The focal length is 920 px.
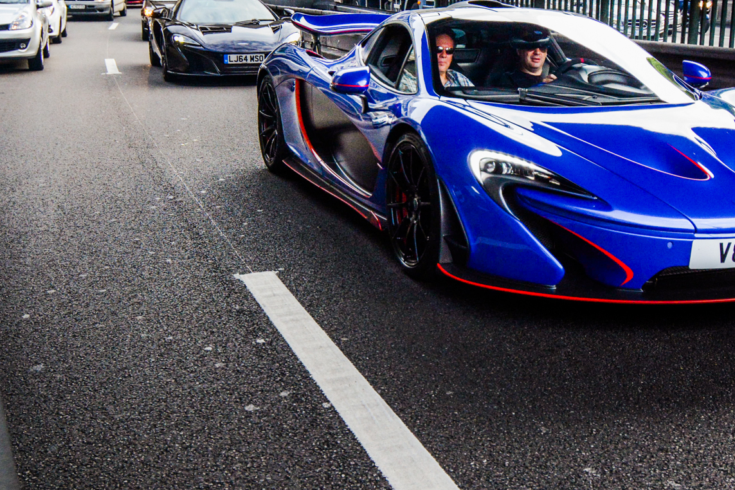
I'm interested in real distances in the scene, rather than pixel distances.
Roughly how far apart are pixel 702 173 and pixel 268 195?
3.26 metres

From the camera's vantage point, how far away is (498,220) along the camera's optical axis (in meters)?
3.74

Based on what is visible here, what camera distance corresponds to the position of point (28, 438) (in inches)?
119

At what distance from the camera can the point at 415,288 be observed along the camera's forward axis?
4.39 meters

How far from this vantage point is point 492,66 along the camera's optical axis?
15.8ft

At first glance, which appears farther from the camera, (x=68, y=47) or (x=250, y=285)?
(x=68, y=47)

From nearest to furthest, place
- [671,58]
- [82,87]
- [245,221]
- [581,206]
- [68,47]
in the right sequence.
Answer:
1. [581,206]
2. [245,221]
3. [671,58]
4. [82,87]
5. [68,47]

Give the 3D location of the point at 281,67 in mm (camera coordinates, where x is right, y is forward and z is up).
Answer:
(-606, 6518, 1257)

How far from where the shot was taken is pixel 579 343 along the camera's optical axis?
366cm

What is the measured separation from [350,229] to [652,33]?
589 cm

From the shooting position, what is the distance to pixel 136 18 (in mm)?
31192

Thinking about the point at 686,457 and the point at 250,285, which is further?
the point at 250,285

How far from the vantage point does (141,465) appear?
2.85 meters

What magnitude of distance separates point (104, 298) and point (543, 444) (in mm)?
2309

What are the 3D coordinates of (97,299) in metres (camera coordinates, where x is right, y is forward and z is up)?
(-1.24, 4.32, -0.25)

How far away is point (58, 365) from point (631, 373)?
2.16 meters

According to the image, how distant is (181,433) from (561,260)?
1.60m

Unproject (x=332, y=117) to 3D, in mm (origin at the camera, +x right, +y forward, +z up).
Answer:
(-211, 5652, 784)

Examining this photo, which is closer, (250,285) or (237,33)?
(250,285)

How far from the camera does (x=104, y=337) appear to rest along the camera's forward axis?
12.7 ft

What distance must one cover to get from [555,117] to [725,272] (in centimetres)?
109

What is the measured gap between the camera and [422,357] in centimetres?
358

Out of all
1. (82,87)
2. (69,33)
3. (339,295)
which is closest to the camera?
(339,295)
